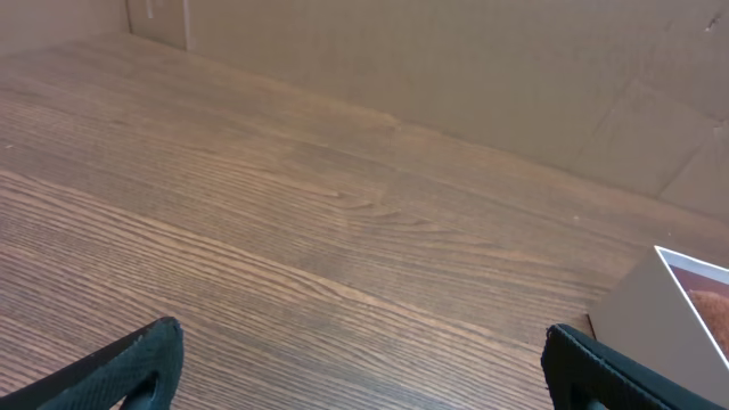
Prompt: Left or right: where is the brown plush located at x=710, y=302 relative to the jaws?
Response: right

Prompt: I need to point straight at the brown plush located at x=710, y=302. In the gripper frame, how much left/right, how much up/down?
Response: right: 9.8 in and down: 4.2 in

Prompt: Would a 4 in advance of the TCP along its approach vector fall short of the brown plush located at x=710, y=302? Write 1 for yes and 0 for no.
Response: 1

